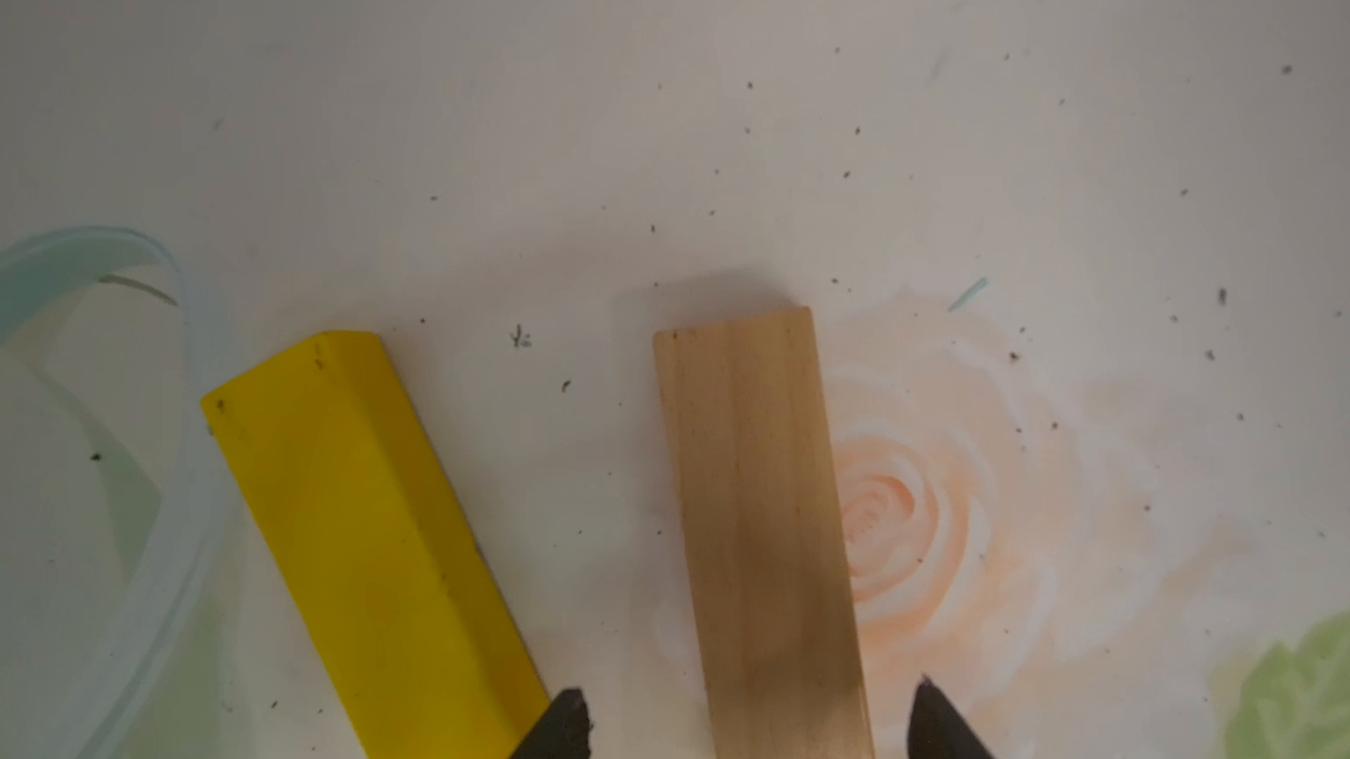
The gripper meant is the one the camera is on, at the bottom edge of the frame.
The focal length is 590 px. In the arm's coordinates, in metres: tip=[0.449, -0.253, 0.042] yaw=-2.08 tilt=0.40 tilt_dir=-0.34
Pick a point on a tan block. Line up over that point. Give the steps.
Tan block: at (766, 562)
Spot straight below the gripper: (761, 677)
Gap right in the image ≈ 0.000 m
Gap up in the image ≈ 0.020 m
Image right, in the arm's axes = (cos(yaw), sin(yaw)) = (cos(-2.08), sin(-2.08)) = (-0.487, -0.873)
Image up, in the arm's axes = (-sin(yaw), cos(yaw)) = (0.873, -0.487)
Move = gap right · image right + gap up · image up = 0.000 · (-0.487, -0.873) + 0.020 · (0.873, -0.487) = (0.017, -0.010) m
New position = tip + move = (0.449, -0.253) + (0.017, -0.010) = (0.466, -0.263) m
Distance to move = √(0.017² + (-0.010)²) = 0.01972 m
Already lined up (within 0.02 m)? 0.01972 < 0.02, so yes
